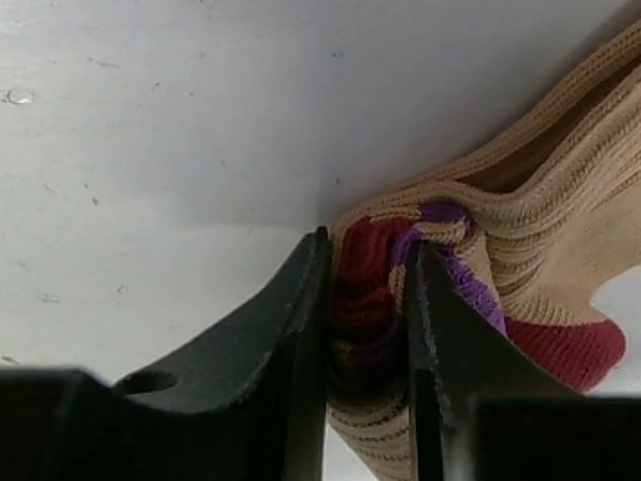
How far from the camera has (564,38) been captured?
127mm

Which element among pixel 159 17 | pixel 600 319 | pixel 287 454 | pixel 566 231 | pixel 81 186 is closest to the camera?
pixel 287 454

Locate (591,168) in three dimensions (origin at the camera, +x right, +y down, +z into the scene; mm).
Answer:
(57, -15, 142)

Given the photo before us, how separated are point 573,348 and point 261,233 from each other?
0.088 meters

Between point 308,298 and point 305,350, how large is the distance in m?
0.016

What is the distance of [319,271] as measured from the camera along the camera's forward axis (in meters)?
0.125

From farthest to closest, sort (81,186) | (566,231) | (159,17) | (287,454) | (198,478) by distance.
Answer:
(566,231) > (81,186) > (159,17) > (287,454) > (198,478)

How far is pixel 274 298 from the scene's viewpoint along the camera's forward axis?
10.9 cm

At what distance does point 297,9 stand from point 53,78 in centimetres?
4.0

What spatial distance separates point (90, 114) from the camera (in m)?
0.122

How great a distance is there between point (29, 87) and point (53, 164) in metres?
0.017

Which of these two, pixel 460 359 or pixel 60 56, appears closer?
pixel 460 359

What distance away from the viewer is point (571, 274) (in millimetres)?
177

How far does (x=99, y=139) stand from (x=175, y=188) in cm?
1.8

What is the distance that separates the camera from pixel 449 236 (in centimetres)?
14.7

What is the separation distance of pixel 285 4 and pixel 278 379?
61 millimetres

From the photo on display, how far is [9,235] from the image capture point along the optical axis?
0.141 meters

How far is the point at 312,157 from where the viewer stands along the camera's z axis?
0.458 ft

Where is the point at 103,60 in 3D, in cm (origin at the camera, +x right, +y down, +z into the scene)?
(-3.4, -2.9, 11.4)

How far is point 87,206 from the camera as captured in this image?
0.139 metres

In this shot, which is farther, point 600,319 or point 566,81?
point 600,319

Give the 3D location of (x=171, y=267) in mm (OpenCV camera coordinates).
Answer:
(-32, 5, 158)
